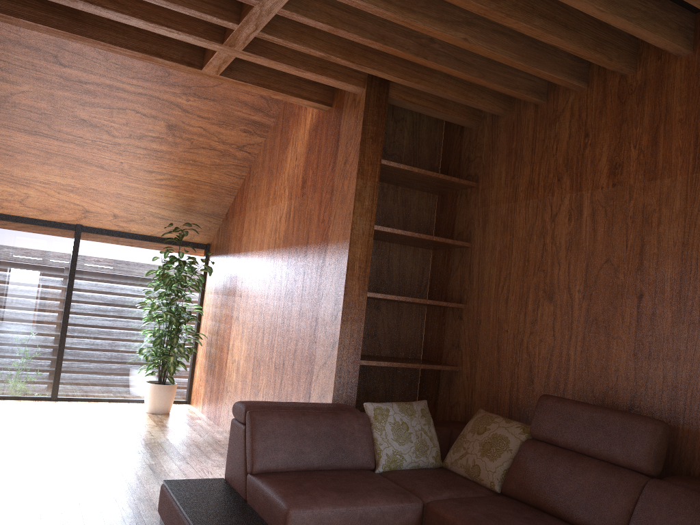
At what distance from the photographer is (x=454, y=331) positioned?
3769mm

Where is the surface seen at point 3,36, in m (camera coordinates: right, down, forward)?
(-2.22, -1.43, 3.78)

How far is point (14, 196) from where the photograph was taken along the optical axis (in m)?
4.98

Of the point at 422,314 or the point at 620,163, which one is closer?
the point at 620,163

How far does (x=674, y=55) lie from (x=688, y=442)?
5.41ft

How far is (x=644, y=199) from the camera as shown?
2.70m

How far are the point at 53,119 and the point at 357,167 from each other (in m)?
2.48

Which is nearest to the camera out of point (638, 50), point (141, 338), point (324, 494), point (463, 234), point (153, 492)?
point (324, 494)

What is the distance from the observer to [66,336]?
536 cm

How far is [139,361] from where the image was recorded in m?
5.65

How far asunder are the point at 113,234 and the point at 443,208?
3192 mm

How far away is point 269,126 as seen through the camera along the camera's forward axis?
4.77m

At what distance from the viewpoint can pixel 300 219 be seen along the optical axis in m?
3.99

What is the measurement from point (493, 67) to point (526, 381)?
1647 millimetres

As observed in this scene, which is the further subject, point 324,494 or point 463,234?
point 463,234

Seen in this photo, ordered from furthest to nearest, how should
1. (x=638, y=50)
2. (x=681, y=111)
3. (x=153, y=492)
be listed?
1. (x=153, y=492)
2. (x=638, y=50)
3. (x=681, y=111)

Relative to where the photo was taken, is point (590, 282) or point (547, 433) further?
point (590, 282)

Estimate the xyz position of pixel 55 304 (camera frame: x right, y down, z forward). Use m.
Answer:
(-2.68, 0.34, 5.32)

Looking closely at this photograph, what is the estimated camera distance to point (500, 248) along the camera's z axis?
11.5ft

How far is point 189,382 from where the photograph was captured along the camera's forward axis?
5.86m

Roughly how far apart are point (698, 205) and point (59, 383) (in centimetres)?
507

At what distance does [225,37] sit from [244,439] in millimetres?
1928

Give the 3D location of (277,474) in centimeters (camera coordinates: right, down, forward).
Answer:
(-35, 90, 261)
